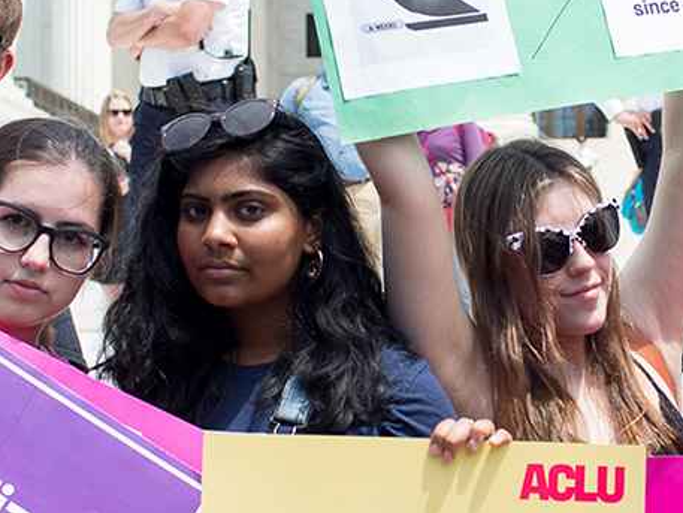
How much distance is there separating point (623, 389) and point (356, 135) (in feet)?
2.93

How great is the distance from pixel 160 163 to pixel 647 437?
4.31 ft

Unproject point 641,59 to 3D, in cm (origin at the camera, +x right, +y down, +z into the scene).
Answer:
(73, -48, 385)

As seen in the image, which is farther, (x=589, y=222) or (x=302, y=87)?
(x=302, y=87)

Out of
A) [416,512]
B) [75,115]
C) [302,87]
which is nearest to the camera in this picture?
[416,512]

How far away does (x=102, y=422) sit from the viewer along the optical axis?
11.0 feet

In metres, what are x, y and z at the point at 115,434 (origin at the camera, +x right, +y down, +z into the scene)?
(-0.47, 0.37, 3.35)

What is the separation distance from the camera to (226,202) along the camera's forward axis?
145 inches

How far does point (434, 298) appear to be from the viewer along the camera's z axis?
378 centimetres

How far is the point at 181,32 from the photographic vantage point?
395 inches

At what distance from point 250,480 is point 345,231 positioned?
0.77 metres

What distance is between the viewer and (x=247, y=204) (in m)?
3.68

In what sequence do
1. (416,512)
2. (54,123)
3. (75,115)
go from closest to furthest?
(416,512) < (54,123) < (75,115)

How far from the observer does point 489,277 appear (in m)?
3.86

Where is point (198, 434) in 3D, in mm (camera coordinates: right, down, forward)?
(-307, 382, 3455)

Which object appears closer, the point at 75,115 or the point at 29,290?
the point at 29,290

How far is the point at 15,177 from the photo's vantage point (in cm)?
370

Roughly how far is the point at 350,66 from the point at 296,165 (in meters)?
0.26

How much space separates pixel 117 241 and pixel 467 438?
121 cm

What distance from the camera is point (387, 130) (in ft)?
12.1

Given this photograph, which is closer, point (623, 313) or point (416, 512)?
point (416, 512)

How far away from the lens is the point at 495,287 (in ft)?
12.6

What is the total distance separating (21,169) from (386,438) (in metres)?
1.07
